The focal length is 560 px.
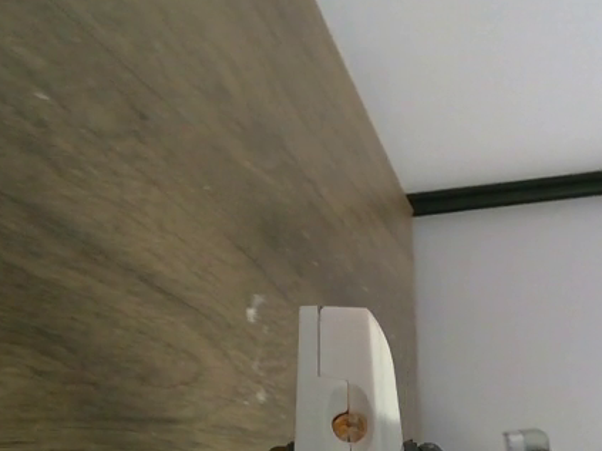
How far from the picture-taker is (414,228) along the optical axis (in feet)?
2.856

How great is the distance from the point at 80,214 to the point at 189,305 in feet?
0.224

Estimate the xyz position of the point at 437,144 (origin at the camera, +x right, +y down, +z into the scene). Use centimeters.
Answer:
(18.1, -10.7, 73.7)

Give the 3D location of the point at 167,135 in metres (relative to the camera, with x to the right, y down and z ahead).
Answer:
(-0.055, -0.037, 0.241)

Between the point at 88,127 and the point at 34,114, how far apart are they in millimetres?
23

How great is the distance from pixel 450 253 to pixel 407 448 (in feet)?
2.552

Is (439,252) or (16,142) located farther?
(439,252)

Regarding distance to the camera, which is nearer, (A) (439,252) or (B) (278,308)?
(B) (278,308)

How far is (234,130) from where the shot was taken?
0.994ft

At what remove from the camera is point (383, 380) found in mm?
88

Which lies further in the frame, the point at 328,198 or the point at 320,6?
the point at 320,6

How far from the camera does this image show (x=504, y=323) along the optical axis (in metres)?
0.764

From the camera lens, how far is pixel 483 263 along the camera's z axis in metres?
0.810

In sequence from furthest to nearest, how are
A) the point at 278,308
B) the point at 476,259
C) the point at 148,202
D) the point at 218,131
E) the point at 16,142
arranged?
the point at 476,259 > the point at 278,308 > the point at 218,131 > the point at 148,202 > the point at 16,142

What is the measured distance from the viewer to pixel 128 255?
8.14 inches

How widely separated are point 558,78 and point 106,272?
574 millimetres

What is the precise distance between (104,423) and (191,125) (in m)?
0.136

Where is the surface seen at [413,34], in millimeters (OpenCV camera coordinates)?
(112, -188, 562)

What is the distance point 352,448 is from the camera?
0.078 m

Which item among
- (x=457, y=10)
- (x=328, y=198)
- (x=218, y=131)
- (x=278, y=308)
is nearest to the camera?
(x=218, y=131)

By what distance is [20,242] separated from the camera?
16.3cm

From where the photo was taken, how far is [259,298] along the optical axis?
304 mm

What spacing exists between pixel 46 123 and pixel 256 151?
0.156m
